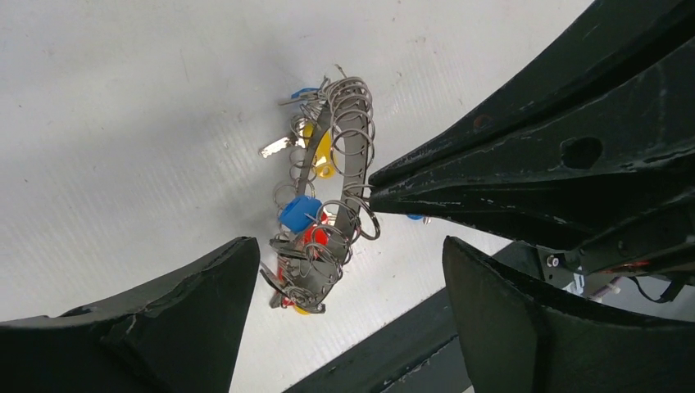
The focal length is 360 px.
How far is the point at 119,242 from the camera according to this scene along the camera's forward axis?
0.250m

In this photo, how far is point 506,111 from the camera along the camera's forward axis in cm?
10.3

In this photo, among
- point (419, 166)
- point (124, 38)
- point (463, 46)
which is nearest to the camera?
point (419, 166)

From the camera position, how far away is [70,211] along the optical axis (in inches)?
9.32

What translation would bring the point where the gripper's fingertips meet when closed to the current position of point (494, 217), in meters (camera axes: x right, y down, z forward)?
(0.057, -0.011, -0.011)

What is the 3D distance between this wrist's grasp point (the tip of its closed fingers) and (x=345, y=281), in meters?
0.184

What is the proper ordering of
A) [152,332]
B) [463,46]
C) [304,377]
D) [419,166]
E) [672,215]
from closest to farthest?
[152,332] < [672,215] < [419,166] < [304,377] < [463,46]

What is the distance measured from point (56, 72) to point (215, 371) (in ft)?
0.776

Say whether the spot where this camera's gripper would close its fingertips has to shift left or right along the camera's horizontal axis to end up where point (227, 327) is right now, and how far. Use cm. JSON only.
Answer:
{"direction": "left", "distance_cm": 3.9}

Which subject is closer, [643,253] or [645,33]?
[645,33]

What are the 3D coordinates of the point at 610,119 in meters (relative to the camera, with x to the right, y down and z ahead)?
(0.058, -0.018, 0.080)

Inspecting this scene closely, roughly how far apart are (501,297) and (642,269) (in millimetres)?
68

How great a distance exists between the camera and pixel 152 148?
0.831 feet

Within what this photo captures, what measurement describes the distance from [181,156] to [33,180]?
9.0 centimetres

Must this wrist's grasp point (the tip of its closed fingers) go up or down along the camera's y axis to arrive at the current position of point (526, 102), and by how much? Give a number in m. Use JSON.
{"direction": "up", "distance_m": 0.045}

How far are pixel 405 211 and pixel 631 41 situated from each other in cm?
8.3

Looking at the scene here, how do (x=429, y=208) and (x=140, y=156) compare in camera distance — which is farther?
(x=140, y=156)

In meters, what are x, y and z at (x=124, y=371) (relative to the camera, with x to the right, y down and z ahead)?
(-0.042, 0.031, 0.064)

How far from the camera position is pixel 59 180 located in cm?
23.3

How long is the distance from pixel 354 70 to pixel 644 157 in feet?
0.879

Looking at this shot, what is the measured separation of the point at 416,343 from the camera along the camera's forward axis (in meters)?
0.364

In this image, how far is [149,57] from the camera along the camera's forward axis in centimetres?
24.8

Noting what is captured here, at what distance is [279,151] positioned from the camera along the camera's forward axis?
291 mm

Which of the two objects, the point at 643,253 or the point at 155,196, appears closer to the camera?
the point at 643,253

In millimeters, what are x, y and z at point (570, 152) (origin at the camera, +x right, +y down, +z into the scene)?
(54, -12, 88)

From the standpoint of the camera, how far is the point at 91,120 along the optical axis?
9.34 inches

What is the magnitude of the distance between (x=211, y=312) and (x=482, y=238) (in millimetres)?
344
